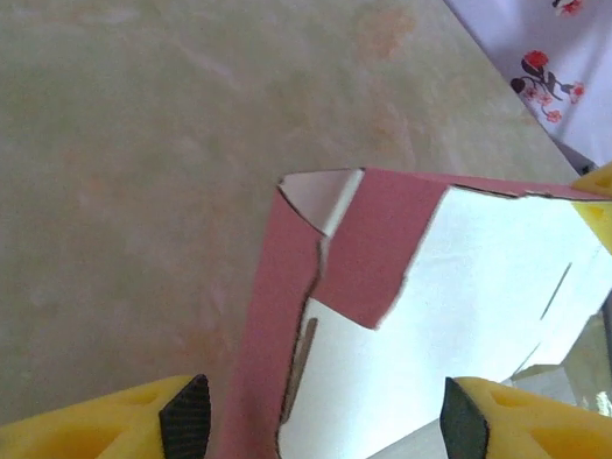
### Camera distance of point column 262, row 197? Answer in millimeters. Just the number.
223

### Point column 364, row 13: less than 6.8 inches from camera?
nope

